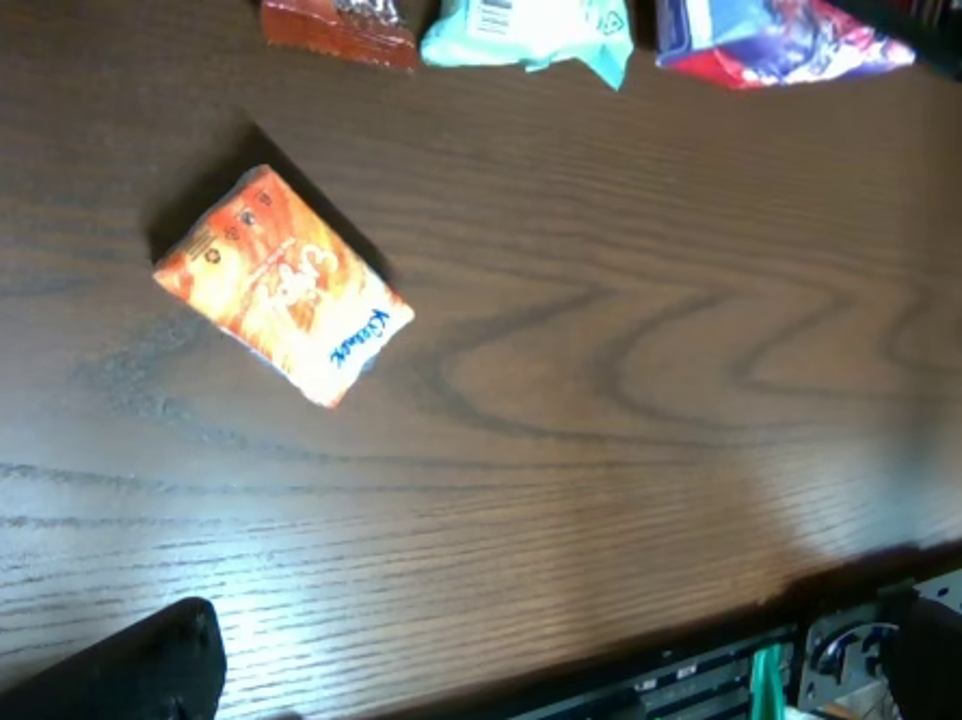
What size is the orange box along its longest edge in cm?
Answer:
7.2 centimeters
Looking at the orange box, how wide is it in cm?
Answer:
4.8 centimeters
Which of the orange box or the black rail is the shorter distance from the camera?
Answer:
the orange box
